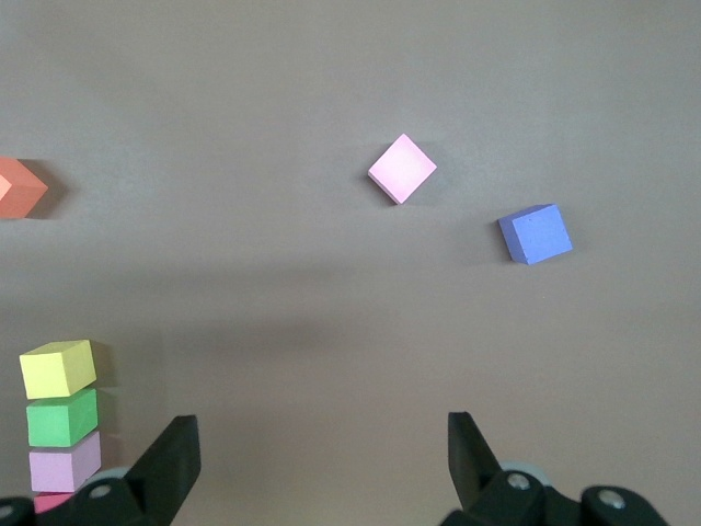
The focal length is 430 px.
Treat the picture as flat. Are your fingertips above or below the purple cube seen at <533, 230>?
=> below
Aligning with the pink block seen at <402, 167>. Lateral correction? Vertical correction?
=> right: 75 mm, up: 137 mm
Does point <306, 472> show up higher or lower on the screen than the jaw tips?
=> lower
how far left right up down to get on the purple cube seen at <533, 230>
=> right: 239 mm, up: 60 mm
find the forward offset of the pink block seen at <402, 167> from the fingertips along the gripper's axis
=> 376 mm
